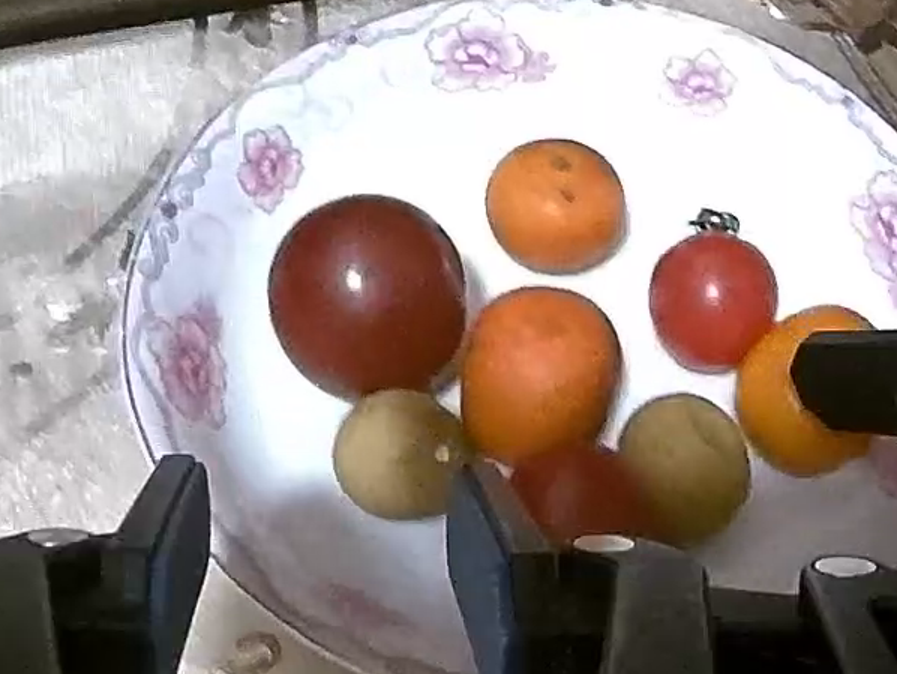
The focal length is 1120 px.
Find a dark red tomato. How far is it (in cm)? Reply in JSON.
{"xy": [711, 285], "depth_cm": 22.1}
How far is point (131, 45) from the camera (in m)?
0.316
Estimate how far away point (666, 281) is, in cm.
22.7
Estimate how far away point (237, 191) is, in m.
0.252
